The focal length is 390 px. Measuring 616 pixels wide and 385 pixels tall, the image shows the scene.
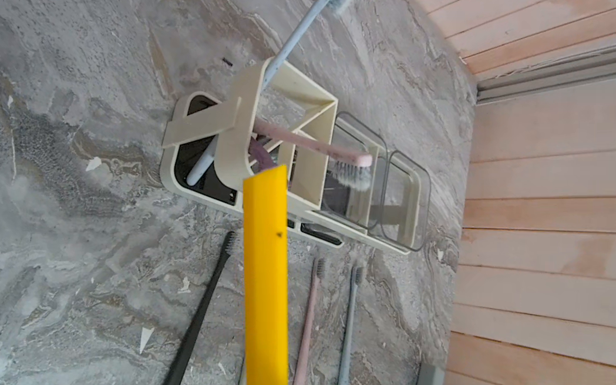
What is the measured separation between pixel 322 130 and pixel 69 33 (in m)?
0.189

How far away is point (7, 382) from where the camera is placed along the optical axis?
229mm

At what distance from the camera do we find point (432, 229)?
0.635 metres

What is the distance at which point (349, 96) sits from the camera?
491 millimetres

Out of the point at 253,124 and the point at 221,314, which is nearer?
the point at 253,124

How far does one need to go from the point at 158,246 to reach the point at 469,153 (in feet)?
1.965

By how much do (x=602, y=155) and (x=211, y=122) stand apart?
0.674 m

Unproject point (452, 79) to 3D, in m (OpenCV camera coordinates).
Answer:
(0.237, -0.176, 0.696)

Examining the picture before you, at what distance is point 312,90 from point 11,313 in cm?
24.3

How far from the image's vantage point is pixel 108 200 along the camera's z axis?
0.916ft

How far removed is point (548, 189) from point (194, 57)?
63.8cm

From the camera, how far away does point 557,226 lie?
69.2 cm

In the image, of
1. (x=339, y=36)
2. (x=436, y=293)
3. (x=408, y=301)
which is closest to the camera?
(x=339, y=36)

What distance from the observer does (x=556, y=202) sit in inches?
27.68

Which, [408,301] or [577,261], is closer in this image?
[408,301]

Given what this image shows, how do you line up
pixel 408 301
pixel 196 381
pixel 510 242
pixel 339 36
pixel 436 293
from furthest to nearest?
pixel 510 242
pixel 436 293
pixel 408 301
pixel 339 36
pixel 196 381

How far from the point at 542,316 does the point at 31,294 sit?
0.711m

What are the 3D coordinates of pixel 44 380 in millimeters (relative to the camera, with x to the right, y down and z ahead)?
(-177, 118, 244)

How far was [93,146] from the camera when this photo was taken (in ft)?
0.891

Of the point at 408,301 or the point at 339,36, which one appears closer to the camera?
the point at 339,36

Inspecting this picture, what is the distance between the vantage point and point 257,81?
0.800 feet

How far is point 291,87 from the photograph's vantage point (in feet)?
0.922

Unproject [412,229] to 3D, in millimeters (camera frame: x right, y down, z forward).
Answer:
(98, 34, 393)
